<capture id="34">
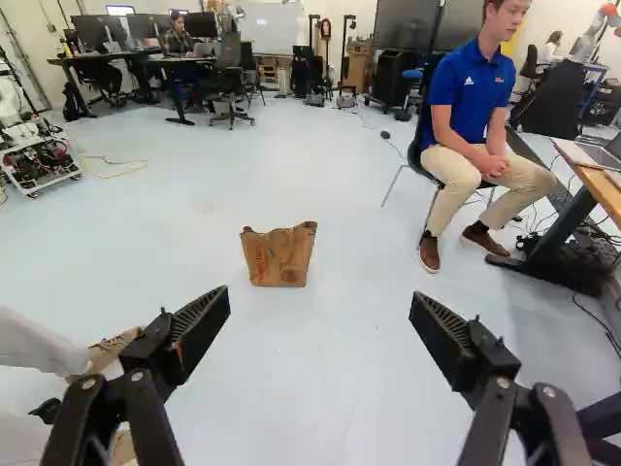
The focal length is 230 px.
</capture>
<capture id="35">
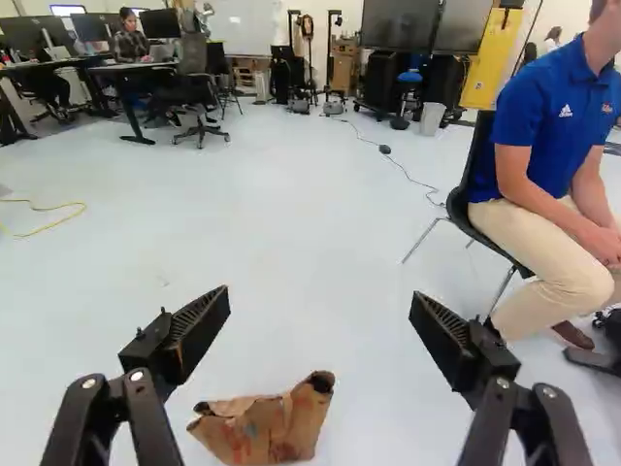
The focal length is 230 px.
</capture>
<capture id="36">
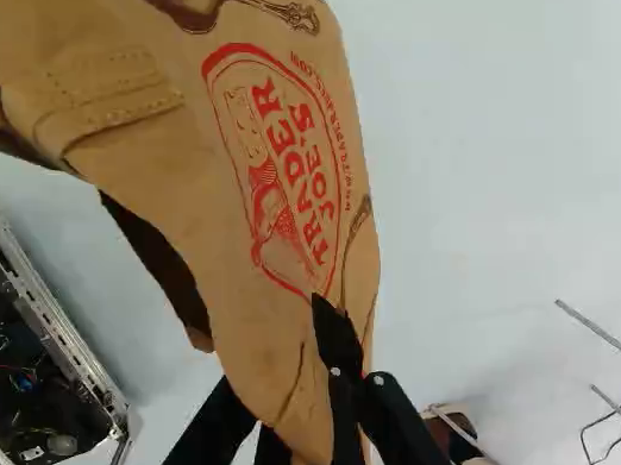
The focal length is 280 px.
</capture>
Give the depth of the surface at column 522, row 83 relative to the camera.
The depth is 2.2 ft.

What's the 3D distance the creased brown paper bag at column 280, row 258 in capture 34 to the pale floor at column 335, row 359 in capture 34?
Just about 1.6 ft.

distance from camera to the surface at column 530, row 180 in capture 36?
I'd estimate 2.3 ft.

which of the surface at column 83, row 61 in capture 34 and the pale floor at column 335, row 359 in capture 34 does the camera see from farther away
The surface at column 83, row 61 in capture 34 is more distant.

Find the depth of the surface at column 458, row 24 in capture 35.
Its depth is about 9.6 ft.

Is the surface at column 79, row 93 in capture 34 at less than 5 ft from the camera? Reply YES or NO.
NO

